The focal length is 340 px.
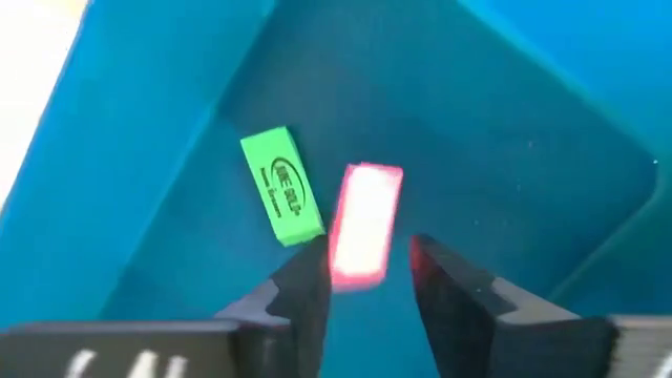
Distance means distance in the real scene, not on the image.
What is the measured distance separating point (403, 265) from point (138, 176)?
4.48 inches

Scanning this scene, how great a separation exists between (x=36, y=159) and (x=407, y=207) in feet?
0.400

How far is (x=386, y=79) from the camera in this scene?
13.3 cm

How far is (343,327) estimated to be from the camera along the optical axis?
0.536ft

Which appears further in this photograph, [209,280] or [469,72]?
[209,280]

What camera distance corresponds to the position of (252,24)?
0.127 metres

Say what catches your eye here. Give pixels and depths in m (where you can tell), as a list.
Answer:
- pink eraser (365, 223)
- green eraser (280, 188): 0.139 m

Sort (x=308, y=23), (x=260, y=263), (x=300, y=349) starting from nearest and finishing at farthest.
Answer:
(x=300, y=349) < (x=308, y=23) < (x=260, y=263)

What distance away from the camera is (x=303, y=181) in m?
0.139

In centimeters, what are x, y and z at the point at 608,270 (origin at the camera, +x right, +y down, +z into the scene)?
(10.9, 3.3, 13.8)

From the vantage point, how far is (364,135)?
0.139 m

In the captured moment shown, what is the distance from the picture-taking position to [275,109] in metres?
0.139

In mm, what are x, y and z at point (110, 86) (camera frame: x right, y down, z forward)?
(-59, -27, 87)

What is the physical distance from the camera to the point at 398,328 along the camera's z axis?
6.36 inches

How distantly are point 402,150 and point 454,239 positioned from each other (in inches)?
1.79

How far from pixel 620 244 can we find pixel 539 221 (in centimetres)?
3.4

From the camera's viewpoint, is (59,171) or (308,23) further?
(308,23)

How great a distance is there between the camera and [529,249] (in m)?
0.147
